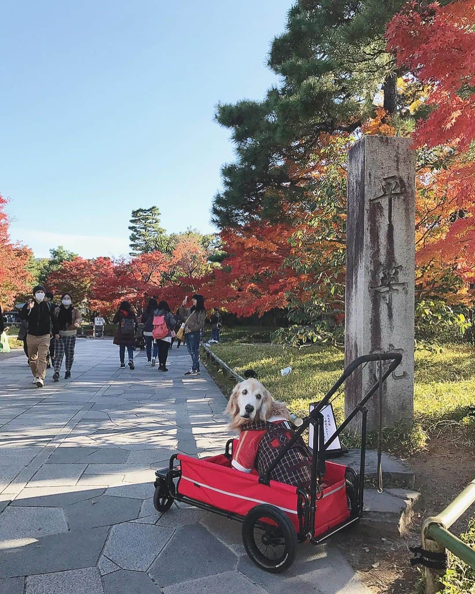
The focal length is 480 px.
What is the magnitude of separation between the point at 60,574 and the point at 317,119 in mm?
8060

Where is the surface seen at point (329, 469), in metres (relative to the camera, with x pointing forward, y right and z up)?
(3.44, 0.66, -1.24)

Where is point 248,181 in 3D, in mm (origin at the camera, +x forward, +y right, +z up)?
(10461, 236, 2527)

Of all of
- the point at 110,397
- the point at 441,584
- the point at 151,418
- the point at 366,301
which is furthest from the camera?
the point at 110,397

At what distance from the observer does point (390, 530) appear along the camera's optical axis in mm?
3199

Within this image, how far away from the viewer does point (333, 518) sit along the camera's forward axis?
118 inches

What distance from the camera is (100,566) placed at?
2.79m

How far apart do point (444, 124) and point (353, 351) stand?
8.23ft

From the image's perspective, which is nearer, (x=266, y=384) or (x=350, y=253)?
(x=350, y=253)

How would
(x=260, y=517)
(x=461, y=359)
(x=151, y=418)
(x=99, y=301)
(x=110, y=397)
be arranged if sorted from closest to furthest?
(x=260, y=517) < (x=151, y=418) < (x=110, y=397) < (x=461, y=359) < (x=99, y=301)

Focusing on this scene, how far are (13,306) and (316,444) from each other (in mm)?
35640

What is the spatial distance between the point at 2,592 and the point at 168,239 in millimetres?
47871

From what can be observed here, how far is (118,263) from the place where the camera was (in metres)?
32.3

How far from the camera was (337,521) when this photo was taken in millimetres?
3035

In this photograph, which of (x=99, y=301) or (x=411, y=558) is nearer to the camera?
(x=411, y=558)

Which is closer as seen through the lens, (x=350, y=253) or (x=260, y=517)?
(x=260, y=517)

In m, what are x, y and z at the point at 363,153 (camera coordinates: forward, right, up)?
(5.09, 1.34, 1.53)

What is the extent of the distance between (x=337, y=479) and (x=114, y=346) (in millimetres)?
19007

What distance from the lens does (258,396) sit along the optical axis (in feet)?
10.6

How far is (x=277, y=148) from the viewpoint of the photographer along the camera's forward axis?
979cm

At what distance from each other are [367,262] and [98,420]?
4.02 m

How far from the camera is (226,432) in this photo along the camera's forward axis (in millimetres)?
5906

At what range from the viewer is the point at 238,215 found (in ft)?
38.5
